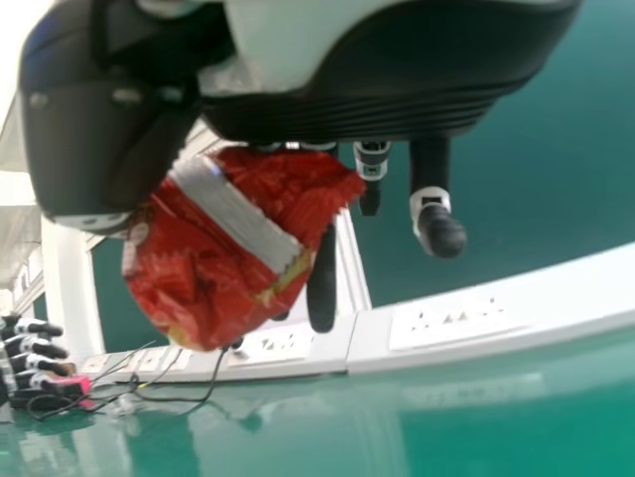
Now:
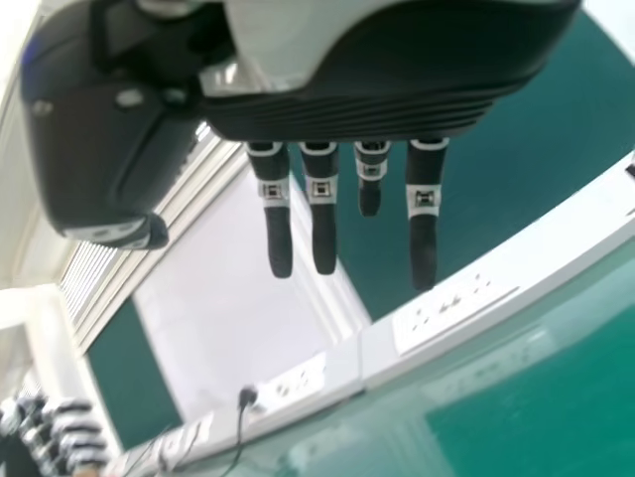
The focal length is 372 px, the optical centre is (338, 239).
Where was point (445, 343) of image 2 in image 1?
[438, 355]
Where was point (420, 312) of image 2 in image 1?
[422, 315]
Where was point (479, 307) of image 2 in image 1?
[483, 332]
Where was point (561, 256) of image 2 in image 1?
[580, 310]
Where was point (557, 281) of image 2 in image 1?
[567, 333]
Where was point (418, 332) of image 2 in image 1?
[415, 334]
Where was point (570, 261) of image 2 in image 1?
[587, 318]
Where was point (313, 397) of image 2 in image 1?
[294, 363]
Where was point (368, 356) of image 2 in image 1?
[359, 340]
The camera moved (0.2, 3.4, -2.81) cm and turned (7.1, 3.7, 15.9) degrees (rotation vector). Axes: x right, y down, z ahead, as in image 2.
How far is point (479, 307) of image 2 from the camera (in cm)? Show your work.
In image 1: (483, 332)
Lens distortion: too large to triangulate
Estimated depth ≈ 51.3 cm
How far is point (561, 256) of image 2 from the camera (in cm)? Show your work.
In image 1: (580, 310)
Lens distortion: too large to triangulate
Estimated depth ≈ 45.8 cm
